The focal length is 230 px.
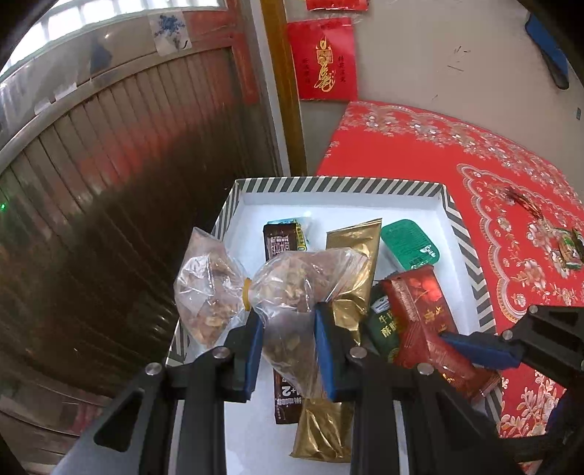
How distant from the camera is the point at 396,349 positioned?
126 millimetres

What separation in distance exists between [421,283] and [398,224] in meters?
0.070

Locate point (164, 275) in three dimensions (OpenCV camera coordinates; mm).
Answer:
(-208, 60, 323)

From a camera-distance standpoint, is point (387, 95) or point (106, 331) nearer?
point (106, 331)

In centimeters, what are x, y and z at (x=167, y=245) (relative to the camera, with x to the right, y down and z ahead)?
(-20.0, 1.0, 32.6)

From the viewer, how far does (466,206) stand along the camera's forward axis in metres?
0.225

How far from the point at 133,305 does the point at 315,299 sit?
294 mm

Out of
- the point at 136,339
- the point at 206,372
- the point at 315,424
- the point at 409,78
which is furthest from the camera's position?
the point at 409,78

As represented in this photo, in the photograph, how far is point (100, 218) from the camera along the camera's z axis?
20.3cm

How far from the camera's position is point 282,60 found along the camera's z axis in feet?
1.525

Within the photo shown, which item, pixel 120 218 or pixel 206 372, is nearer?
pixel 206 372

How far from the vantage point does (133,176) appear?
241mm

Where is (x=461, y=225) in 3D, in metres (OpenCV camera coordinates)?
(0.153, -0.014, 0.163)

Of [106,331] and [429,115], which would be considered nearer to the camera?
[106,331]

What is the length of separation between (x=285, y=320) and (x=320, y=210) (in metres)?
0.147

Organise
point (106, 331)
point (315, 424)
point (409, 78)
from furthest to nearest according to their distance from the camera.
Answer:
point (409, 78), point (106, 331), point (315, 424)

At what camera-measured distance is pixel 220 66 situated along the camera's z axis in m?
0.335

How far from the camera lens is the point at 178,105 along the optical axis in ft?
0.918

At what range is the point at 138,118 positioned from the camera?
0.220m

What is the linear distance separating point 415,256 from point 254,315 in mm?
136

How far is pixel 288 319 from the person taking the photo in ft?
0.349

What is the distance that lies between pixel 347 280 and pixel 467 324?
0.120 metres

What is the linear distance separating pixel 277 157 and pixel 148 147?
454mm
